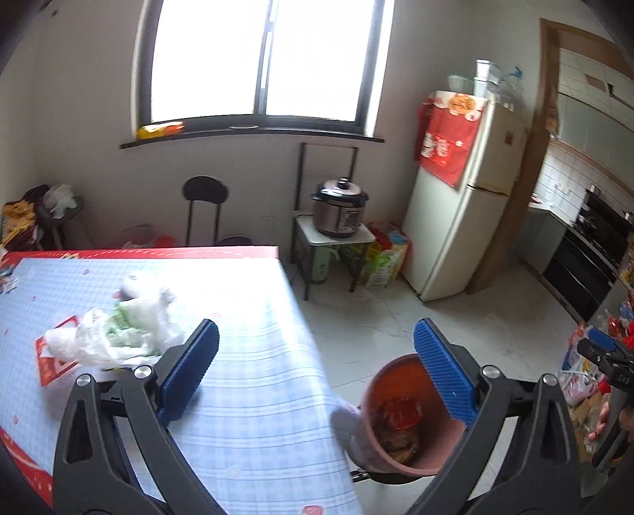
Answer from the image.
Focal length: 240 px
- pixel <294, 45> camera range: 1.04 metres
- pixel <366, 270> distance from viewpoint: 1.61 metres
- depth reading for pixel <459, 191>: 1.18 metres
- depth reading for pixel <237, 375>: 0.34 metres
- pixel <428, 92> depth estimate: 1.27 metres
